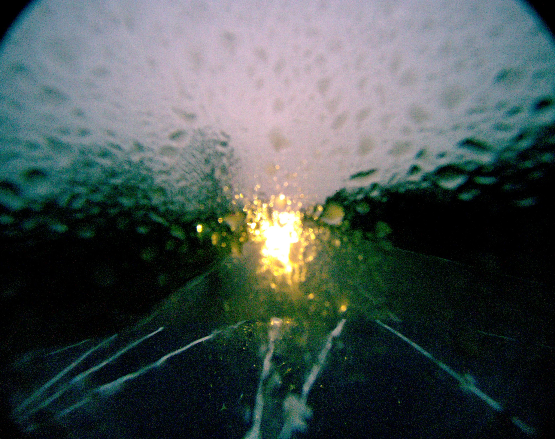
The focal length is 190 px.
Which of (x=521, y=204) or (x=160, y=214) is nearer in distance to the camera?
(x=521, y=204)

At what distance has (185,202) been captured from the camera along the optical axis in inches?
2893

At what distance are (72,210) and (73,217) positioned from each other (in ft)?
4.73

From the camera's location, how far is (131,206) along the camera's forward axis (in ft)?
169

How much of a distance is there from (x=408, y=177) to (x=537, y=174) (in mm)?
7249

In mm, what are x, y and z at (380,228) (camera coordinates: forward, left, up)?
(18875, -9869, -645)

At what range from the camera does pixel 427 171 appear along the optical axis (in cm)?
1481

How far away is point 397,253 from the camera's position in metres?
9.11

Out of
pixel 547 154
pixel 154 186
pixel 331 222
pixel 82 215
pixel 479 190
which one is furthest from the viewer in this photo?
pixel 154 186

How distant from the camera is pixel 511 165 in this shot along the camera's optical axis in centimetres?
1036

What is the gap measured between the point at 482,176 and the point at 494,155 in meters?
1.67

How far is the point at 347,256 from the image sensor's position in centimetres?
859

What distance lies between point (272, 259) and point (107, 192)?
20.2m

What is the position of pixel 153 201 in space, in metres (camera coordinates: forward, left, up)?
(62.13, 39.99, 6.43)

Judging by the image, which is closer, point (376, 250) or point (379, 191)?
point (376, 250)

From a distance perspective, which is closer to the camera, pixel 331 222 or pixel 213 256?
pixel 213 256

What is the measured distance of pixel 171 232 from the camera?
28019 mm

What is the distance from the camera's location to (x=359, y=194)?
1141 inches

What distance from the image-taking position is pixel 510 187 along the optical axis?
29.2ft

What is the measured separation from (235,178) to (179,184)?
47.3 m

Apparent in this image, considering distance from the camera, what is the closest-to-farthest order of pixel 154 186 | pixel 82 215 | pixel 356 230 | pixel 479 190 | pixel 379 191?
pixel 479 190, pixel 356 230, pixel 379 191, pixel 82 215, pixel 154 186

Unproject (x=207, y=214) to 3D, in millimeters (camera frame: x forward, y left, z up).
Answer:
(26356, 9595, 950)

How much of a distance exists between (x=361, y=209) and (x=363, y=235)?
8.16 m
